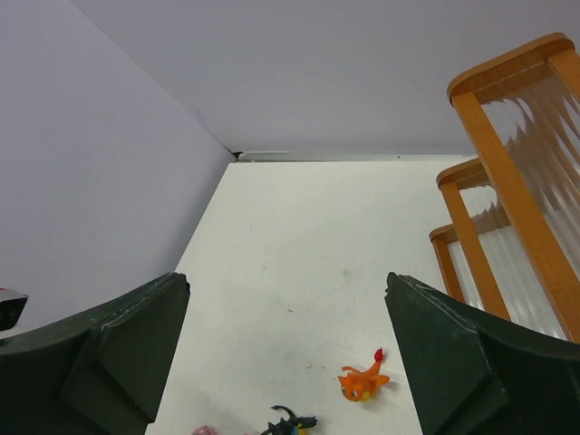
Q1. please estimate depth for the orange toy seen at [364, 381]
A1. I'd estimate 0.503 metres.

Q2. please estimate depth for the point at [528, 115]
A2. I'd estimate 0.343 metres.

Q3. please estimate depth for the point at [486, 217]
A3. I'd estimate 0.550 metres.

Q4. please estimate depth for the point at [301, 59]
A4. I'd estimate 0.629 metres.

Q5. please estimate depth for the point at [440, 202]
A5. I'd estimate 0.634 metres.

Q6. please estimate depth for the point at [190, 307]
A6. I'd estimate 0.831 metres.

